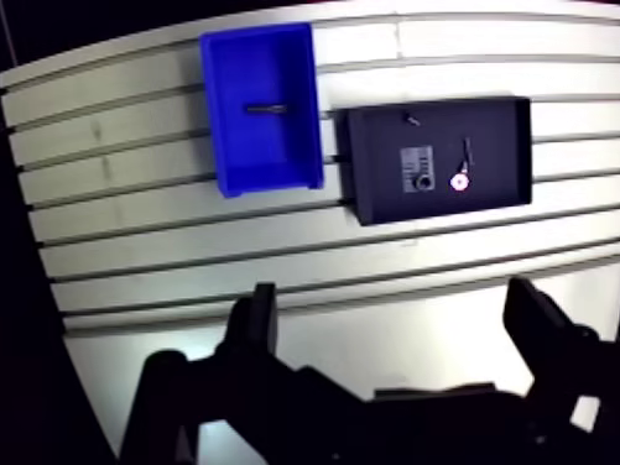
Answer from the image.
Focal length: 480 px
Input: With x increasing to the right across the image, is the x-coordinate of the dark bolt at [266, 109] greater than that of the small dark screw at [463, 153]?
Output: No.
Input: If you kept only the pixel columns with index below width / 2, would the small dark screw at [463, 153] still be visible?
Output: No.
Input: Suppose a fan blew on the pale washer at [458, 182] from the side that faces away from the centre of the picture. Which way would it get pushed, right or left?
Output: Left.
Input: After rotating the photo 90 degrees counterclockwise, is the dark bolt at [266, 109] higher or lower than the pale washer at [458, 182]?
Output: Lower.
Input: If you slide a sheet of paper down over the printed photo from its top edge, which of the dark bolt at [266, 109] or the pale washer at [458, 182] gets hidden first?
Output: The dark bolt.
